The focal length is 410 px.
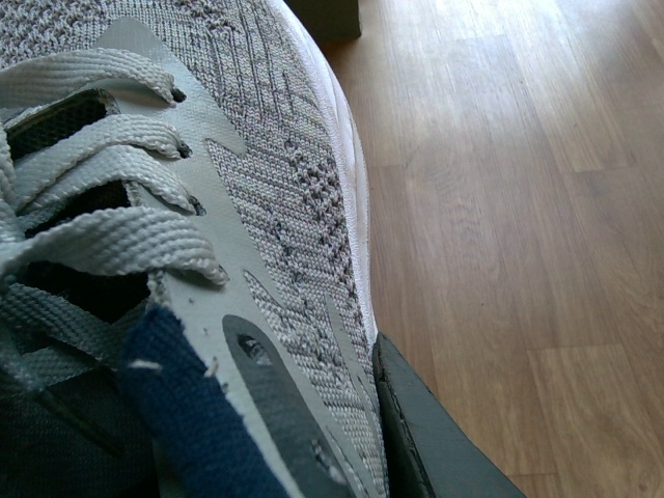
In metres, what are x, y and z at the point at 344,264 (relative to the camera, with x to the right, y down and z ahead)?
(0.003, 0.002, 0.095)

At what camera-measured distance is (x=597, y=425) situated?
46.4 centimetres

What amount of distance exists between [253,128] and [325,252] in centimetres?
3.4

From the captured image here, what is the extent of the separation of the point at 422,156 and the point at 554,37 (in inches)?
14.34

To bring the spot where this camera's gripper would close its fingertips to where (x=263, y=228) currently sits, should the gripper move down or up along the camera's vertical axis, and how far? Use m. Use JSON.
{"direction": "up", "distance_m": 0.027}

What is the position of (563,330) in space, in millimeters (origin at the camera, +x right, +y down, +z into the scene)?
(291, 97, 515)

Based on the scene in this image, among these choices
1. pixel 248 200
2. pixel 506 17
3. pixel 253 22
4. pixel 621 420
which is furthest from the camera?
pixel 506 17

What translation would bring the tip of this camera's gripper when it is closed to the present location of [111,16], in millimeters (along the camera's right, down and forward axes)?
(-64, -83, 3)

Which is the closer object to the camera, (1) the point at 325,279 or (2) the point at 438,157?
(1) the point at 325,279

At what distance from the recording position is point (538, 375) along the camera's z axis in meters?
0.495

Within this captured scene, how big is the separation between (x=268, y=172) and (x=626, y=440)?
1.793ft

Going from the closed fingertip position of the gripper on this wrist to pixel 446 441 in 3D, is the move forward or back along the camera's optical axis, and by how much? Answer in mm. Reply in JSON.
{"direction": "back", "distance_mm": 33}

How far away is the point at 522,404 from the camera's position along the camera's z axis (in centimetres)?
48.3

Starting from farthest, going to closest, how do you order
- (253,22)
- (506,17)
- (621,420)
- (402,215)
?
(506,17), (402,215), (621,420), (253,22)

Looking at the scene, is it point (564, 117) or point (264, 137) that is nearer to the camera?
point (264, 137)

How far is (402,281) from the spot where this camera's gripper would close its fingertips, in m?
0.473

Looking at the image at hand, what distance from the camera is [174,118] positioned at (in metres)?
0.085

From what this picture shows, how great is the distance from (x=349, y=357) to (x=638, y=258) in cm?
62.2

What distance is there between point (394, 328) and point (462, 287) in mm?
106

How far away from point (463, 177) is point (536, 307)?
218 mm

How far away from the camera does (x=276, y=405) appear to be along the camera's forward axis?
7.7cm

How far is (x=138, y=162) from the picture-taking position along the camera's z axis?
0.070 m

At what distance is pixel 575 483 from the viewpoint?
445 mm

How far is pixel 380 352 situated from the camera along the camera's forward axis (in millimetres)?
83

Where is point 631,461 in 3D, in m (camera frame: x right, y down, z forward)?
(0.325, 0.226, 0.446)

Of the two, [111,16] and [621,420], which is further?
[621,420]

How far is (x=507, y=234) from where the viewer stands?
57.9cm
